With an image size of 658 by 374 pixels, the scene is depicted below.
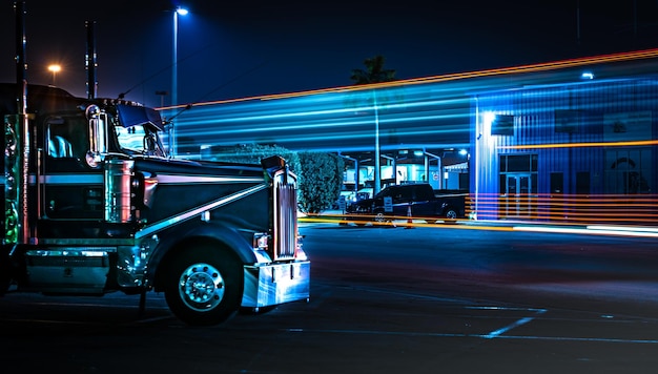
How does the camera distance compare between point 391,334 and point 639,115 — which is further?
point 639,115

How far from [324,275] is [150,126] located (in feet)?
19.2

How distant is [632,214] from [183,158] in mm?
27648

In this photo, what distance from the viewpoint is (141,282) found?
938 centimetres

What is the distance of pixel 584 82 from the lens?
36.6 metres

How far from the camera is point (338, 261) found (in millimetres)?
18094

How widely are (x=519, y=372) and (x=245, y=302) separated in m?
3.41

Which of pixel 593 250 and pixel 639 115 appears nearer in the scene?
pixel 593 250

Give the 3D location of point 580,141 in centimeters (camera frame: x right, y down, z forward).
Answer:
(1215, -221, 3788)

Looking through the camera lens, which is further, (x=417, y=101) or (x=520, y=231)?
(x=417, y=101)

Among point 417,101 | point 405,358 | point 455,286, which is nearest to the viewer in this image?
point 405,358

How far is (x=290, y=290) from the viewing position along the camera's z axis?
9.59m

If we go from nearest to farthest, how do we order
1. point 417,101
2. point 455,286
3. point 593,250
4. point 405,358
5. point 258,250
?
point 405,358, point 258,250, point 455,286, point 593,250, point 417,101

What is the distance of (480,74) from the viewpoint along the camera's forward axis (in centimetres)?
3039

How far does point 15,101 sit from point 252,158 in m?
21.1

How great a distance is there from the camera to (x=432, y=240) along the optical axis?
83.0ft

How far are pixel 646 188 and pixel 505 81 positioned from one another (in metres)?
8.34

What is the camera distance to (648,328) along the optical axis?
9.57 metres

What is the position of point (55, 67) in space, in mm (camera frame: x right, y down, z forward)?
(-5582, -2432, 16000)

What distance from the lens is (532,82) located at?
37.1m

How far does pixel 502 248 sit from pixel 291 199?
13.1 m

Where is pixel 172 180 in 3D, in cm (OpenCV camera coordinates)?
(-189, -8, 948)

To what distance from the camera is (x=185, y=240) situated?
9289mm
